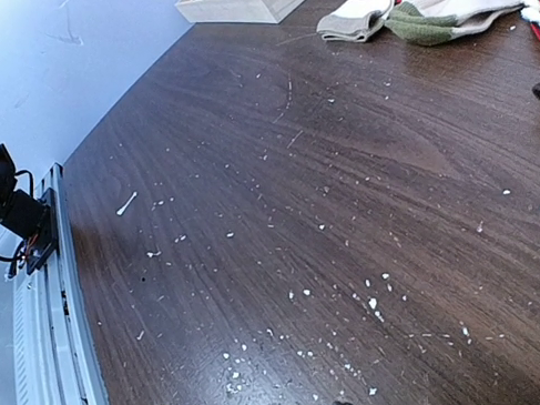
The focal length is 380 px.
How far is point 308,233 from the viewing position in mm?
227

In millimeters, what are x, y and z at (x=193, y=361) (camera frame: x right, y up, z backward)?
(-47, -99, -217)

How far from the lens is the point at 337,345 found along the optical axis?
0.176 m

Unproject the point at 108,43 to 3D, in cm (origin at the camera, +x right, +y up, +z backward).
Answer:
(-30.1, 30.4, -62.6)

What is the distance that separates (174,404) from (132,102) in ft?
1.683

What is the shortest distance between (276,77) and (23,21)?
521 millimetres

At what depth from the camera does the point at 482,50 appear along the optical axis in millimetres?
231

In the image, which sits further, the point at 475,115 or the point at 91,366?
the point at 91,366

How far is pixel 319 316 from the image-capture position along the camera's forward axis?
19.1cm

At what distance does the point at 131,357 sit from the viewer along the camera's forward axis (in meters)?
0.248

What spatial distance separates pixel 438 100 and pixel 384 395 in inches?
7.25

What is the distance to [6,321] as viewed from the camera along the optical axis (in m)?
0.416

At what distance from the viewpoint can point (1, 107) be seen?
566 millimetres

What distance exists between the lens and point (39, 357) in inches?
12.33

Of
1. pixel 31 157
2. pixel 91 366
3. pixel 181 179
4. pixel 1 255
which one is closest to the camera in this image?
pixel 91 366

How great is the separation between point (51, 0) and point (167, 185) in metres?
0.498

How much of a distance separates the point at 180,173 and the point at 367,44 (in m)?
0.212

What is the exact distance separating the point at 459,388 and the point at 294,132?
0.216m

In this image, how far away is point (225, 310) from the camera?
0.750ft

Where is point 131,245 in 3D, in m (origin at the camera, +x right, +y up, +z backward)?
(-0.128, -0.040, -0.332)

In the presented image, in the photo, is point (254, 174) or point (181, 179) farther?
point (181, 179)

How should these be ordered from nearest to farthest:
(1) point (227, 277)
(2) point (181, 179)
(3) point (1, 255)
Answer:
(1) point (227, 277)
(2) point (181, 179)
(3) point (1, 255)

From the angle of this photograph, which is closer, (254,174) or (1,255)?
(254,174)
